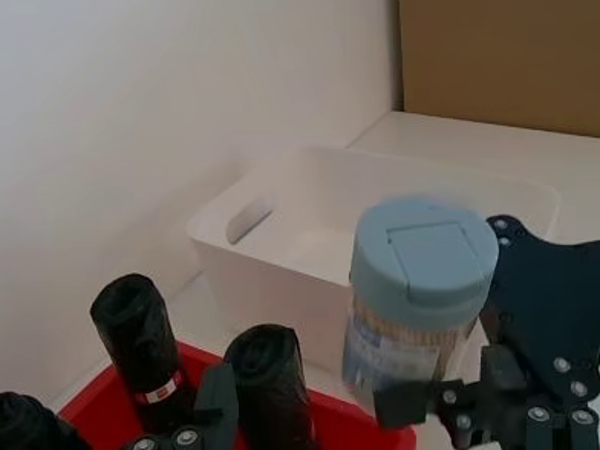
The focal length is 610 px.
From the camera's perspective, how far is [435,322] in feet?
0.64

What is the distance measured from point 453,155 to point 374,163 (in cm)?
26.4

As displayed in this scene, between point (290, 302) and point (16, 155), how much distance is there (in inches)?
9.62

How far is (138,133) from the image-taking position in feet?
1.87

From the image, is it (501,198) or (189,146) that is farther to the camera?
(189,146)

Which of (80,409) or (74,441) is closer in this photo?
(74,441)

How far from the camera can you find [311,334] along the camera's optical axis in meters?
0.52

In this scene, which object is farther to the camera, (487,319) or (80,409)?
(80,409)

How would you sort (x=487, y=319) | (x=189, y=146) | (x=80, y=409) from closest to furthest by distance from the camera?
1. (x=487, y=319)
2. (x=80, y=409)
3. (x=189, y=146)

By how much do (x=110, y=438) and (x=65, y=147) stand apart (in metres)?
0.23

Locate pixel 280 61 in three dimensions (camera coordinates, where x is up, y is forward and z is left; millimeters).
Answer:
(199, 726, 23)

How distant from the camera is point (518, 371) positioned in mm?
205

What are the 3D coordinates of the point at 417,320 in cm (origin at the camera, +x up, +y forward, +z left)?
(-3.0, 19.5, -3.8)

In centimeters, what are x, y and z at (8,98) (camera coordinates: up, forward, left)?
(9.6, 45.9, 22.0)

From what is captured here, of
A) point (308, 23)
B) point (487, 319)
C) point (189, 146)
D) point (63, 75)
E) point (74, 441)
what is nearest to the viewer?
point (487, 319)

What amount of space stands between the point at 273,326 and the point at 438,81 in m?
0.68

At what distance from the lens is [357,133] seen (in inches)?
36.35

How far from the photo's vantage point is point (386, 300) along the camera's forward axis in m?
0.20

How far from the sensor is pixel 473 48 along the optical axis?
0.87m

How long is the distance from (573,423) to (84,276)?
18.87 inches

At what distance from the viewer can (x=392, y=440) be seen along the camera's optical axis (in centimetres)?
40.2

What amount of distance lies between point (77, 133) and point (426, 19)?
0.58 meters

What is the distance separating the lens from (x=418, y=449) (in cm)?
46.1
